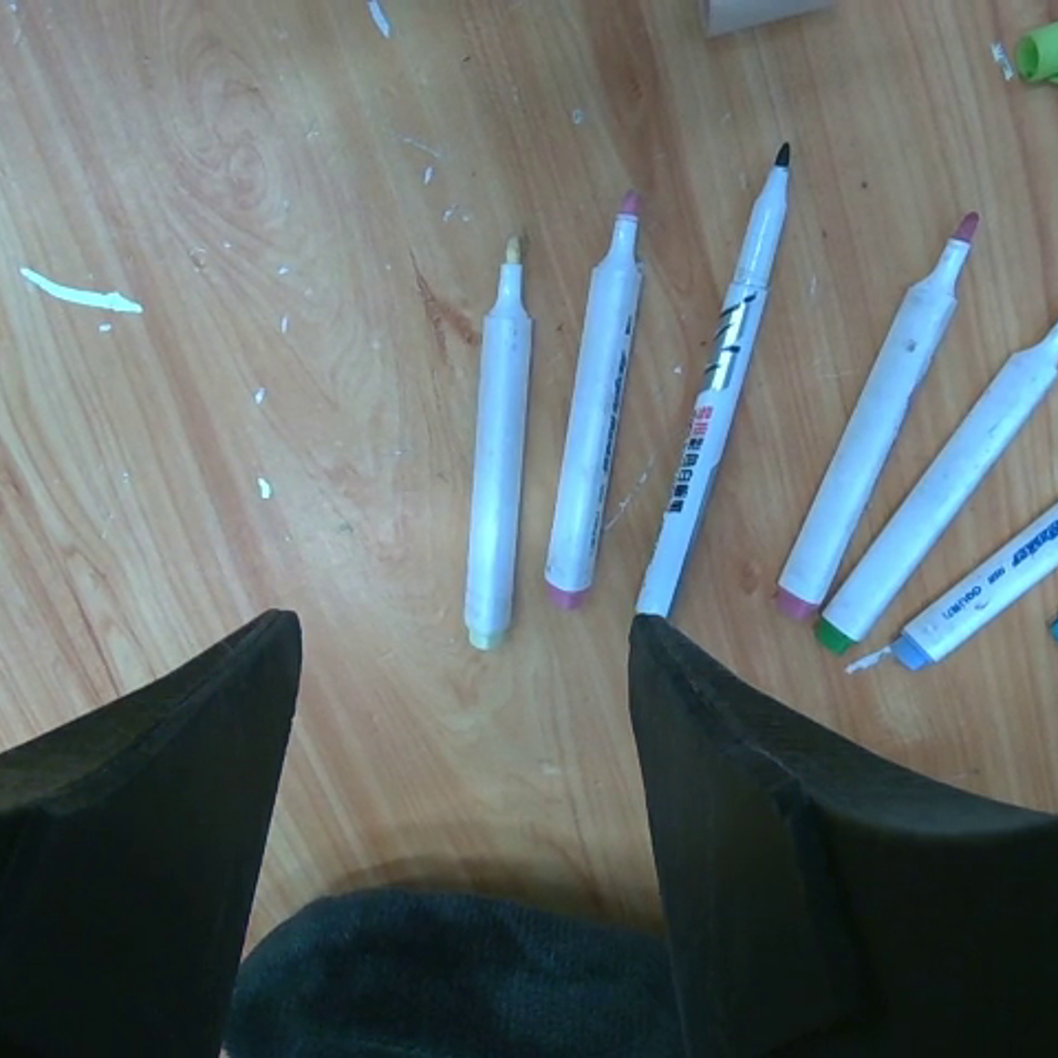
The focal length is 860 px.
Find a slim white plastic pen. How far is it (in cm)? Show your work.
Position in the image: (501, 402)
Edges: (485, 649), (514, 238)
Span in the image = √((514 − 485)² + (649 − 238)²) = 412 px
Physical span ≈ 11.2 cm
Distance from the camera = focal length × physical span ÷ span in the image = 860 × 11.2 ÷ 412 = 23.4 cm
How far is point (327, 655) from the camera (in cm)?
25.9
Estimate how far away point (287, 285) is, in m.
0.229
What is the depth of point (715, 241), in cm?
22.1
